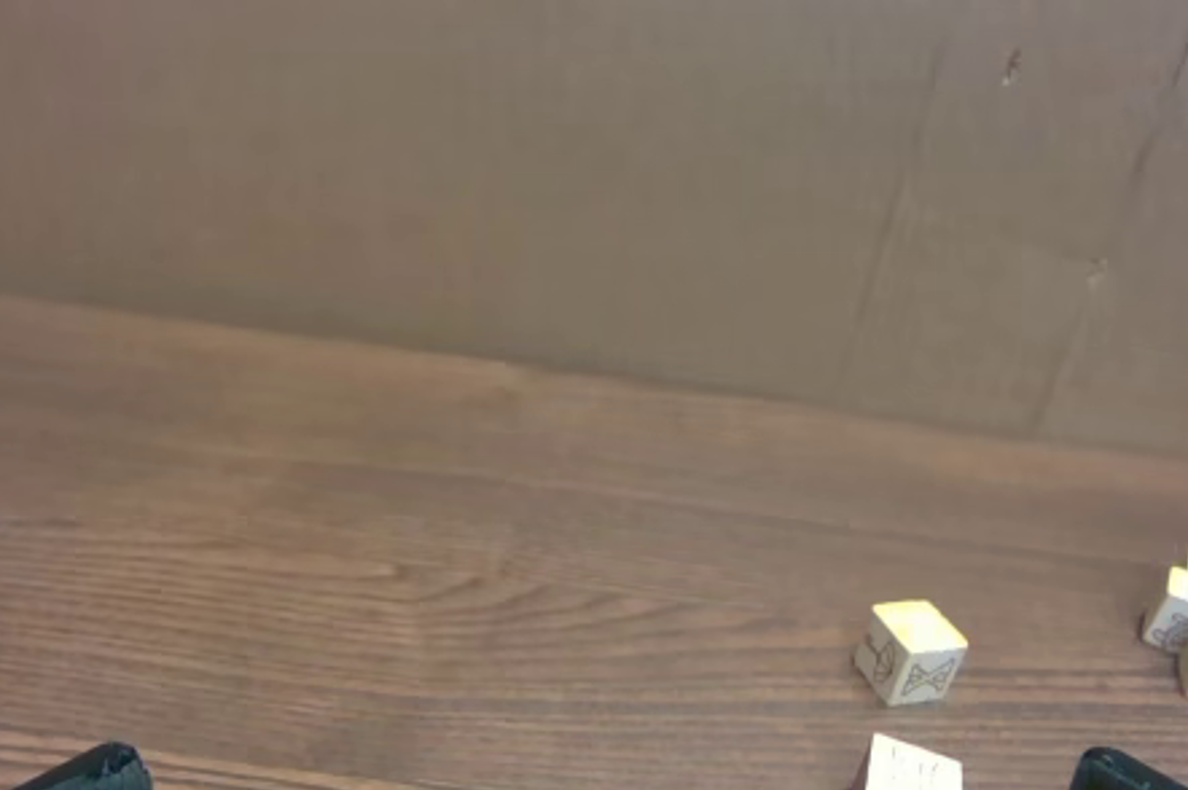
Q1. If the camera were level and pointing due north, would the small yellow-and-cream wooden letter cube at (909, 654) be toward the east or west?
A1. east

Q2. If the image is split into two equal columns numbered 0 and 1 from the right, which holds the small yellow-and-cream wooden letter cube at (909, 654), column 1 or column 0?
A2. column 0

